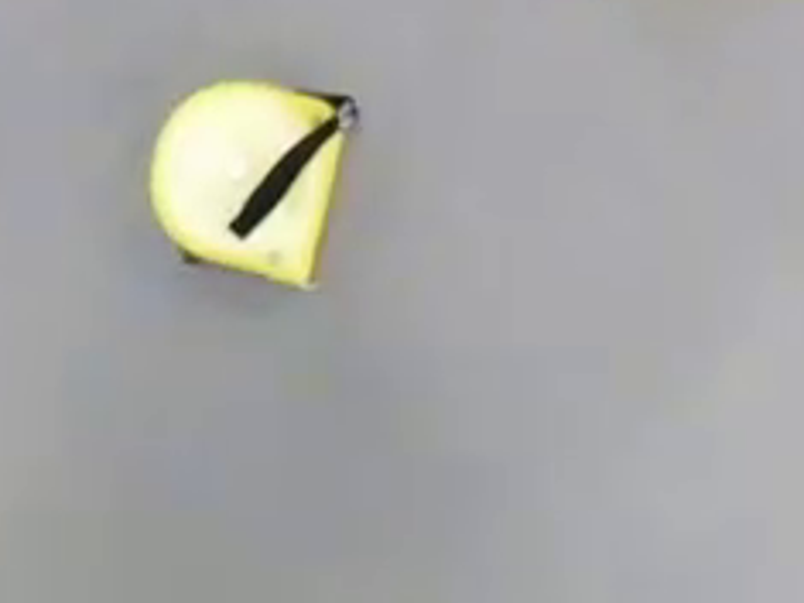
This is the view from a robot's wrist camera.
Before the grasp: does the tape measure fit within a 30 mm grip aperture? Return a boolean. false
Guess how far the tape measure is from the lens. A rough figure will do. 382 mm
